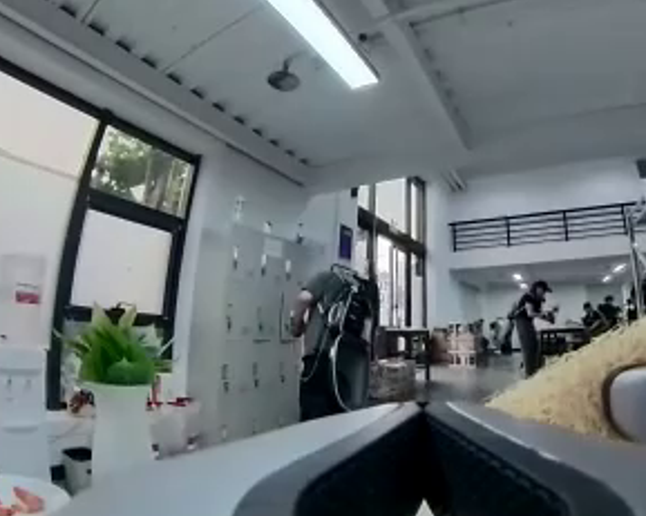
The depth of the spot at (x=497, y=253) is 16.7ft.
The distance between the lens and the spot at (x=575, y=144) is 7.6ft.
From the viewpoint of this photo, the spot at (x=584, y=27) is 4.7ft away.
